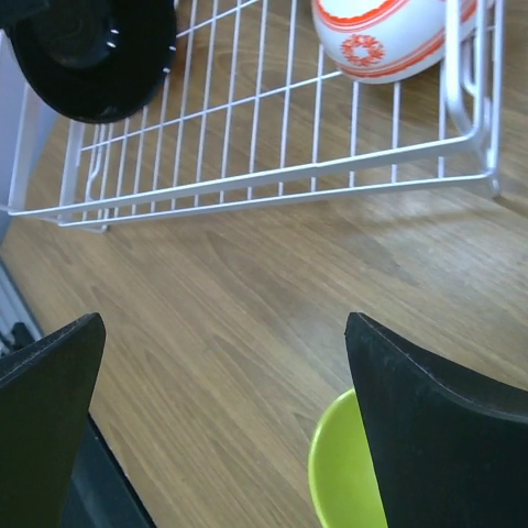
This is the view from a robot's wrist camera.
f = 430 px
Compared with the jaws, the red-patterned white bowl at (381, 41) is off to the right.
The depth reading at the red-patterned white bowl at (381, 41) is 23.4 cm.
